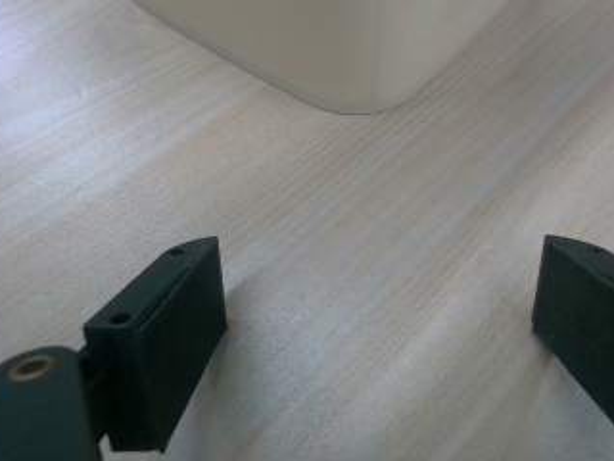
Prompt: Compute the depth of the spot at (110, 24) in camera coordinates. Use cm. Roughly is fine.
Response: 17 centimetres

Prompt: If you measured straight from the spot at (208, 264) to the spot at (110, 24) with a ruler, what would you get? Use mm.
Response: 134 millimetres

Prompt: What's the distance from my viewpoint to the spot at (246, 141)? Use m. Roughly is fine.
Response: 0.13 metres

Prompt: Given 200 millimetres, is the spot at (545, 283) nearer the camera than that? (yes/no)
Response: Yes

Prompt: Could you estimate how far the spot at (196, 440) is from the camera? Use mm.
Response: 91 millimetres

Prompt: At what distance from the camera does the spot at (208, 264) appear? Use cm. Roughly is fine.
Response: 8 centimetres

